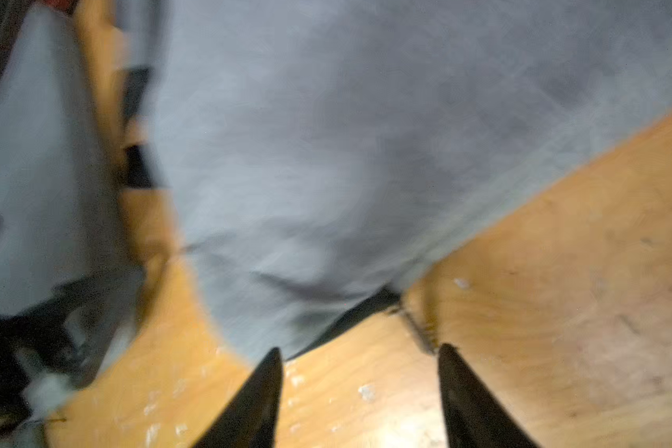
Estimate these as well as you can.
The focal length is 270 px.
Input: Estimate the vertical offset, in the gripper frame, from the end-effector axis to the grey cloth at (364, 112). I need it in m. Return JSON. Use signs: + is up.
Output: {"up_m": 0.07}
